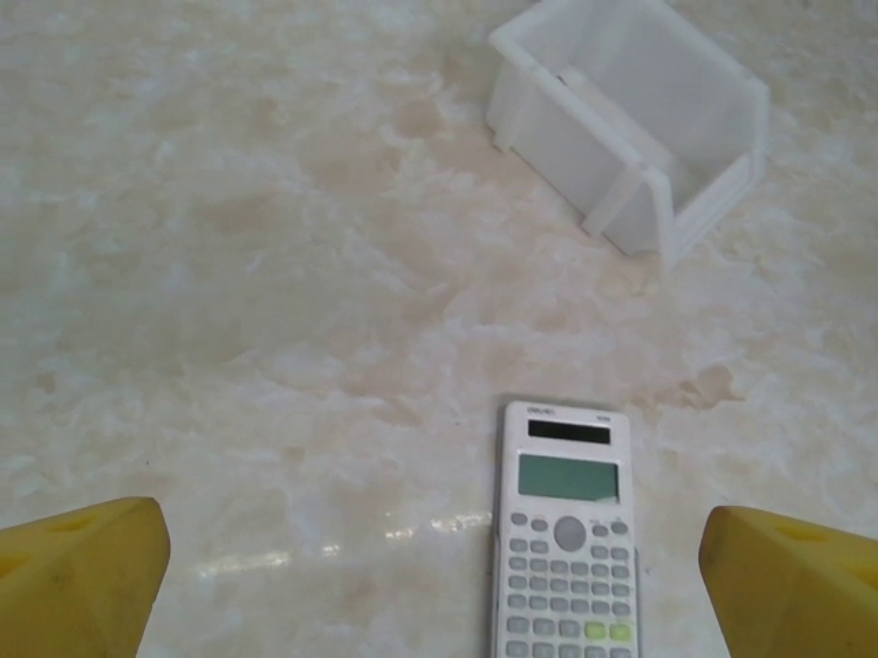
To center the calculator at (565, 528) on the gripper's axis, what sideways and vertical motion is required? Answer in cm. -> Shift 7.4cm right and 15.7cm down.
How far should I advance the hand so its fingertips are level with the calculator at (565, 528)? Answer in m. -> Something like 0.153m.
